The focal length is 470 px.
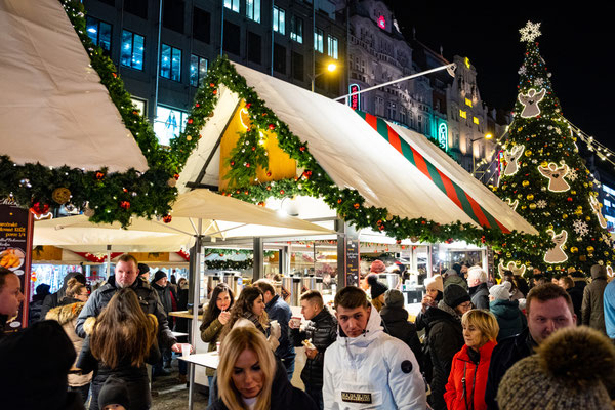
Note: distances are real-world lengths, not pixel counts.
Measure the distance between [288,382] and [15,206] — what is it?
4687 millimetres

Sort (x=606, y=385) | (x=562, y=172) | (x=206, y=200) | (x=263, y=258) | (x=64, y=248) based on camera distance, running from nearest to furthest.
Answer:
(x=606, y=385) < (x=206, y=200) < (x=263, y=258) < (x=64, y=248) < (x=562, y=172)

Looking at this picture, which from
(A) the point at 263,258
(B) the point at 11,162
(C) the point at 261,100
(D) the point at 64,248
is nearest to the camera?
(B) the point at 11,162

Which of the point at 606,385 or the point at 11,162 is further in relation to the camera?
the point at 11,162

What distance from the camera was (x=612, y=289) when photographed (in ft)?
16.0

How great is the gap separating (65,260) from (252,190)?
21.0 feet

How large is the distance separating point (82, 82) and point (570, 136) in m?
15.7

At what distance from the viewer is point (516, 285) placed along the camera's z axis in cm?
1034

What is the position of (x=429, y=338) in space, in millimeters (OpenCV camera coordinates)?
(1190, 1300, 4582)

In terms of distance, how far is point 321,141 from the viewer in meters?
8.31

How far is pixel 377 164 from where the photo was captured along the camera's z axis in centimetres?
916

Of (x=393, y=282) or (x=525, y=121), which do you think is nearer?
(x=393, y=282)

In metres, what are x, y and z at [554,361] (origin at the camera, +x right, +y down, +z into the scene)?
(0.81, 0.51, 1.55)

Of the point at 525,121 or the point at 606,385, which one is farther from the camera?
the point at 525,121

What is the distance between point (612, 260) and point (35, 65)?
662 inches

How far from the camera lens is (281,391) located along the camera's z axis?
2.70 m

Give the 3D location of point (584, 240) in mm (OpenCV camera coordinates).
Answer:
(8902, 1135, 15141)

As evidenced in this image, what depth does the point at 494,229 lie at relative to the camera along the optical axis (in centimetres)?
1021

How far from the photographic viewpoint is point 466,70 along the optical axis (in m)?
57.2

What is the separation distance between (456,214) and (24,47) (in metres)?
7.95

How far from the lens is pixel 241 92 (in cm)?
866

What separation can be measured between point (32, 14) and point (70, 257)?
7.68m

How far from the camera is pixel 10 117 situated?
5738 mm
